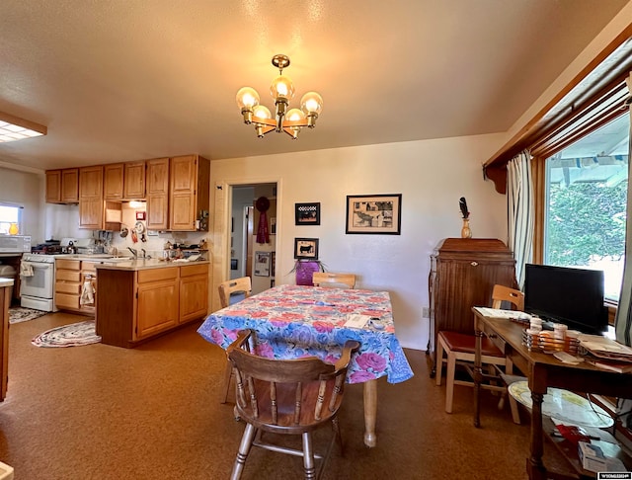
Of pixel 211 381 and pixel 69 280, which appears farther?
pixel 69 280

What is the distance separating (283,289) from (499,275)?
1923 millimetres

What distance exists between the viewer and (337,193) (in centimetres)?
346

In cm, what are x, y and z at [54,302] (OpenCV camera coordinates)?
(-395, 95, 409)

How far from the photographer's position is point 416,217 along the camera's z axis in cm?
317

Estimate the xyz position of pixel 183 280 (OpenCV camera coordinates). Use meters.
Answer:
(-1.78, 0.55, 3.62)

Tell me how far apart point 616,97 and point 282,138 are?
270cm

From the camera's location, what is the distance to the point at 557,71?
1823mm

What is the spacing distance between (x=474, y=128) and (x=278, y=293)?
2.59 meters

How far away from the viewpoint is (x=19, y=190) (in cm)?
466

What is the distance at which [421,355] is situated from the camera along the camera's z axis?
2.98 meters

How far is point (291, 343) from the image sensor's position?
68.4 inches

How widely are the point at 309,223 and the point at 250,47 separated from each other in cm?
218

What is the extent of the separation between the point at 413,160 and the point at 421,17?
1878 millimetres

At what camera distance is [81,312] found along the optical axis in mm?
4023

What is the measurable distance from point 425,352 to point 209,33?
3.41 meters

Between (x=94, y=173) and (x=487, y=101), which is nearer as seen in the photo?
(x=487, y=101)

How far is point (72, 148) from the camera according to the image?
143 inches

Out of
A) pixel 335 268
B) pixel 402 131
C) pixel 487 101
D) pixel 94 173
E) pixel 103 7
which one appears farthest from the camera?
pixel 94 173

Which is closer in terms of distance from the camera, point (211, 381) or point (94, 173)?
point (211, 381)

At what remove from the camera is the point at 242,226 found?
19.5 ft

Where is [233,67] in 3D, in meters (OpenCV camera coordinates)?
(-0.57, -1.19, 1.87)

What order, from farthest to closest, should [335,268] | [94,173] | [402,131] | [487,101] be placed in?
[94,173]
[335,268]
[402,131]
[487,101]
